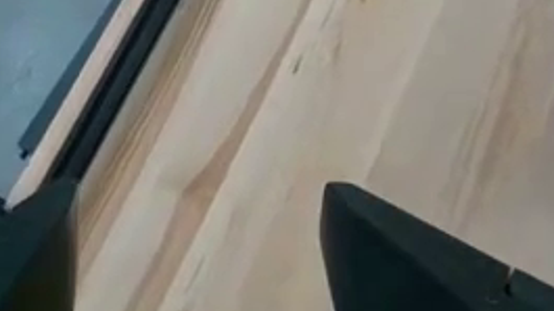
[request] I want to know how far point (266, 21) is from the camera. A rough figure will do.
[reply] 53 cm
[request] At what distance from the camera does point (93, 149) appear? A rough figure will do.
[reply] 50 cm
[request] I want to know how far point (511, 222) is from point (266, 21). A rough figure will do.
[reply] 22 cm
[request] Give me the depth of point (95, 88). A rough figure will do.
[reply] 51 cm
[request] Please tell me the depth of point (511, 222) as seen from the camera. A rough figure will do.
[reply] 48 cm
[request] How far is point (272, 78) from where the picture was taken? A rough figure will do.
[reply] 51 cm
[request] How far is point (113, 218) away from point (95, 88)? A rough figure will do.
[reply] 10 cm
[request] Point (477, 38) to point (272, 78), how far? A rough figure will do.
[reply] 15 cm
